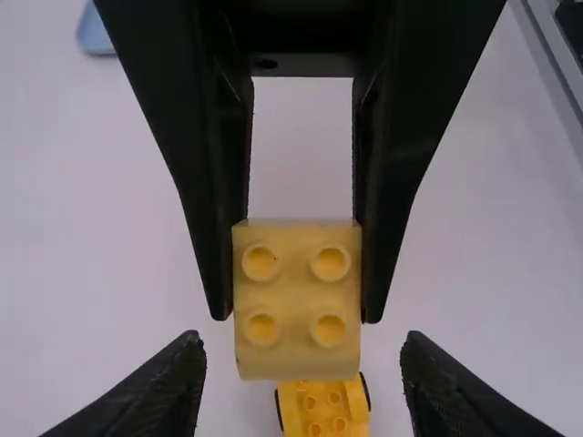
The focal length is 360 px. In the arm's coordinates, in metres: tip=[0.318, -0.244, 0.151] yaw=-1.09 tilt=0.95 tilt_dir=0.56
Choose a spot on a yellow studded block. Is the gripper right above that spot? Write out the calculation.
Yellow studded block: at (298, 305)
Where the gripper would land: (301, 350)
Error right in the picture ≈ 0.001 m
Error up in the picture ≈ 0.008 m
Picture right, in the arm's axes = (cos(yaw), sin(yaw)) = (cos(-1.09), sin(-1.09)) = (0.462, -0.887)
Picture up, in the arm's axes = (-sin(yaw), cos(yaw)) = (0.887, 0.462)
Move = error right * picture right + error up * picture up = 0.001 * (0.462, -0.887) + 0.008 * (0.887, 0.462) = (0.008, 0.003) m
Goal = tip + move = (0.318, -0.244) + (0.008, 0.003) = (0.326, -0.241) m
Distance to move = sqrt(0.008^2 + 0.003^2) = 0.009 m
Lined up (within 0.02 m)? 0.009 < 0.02, so yes
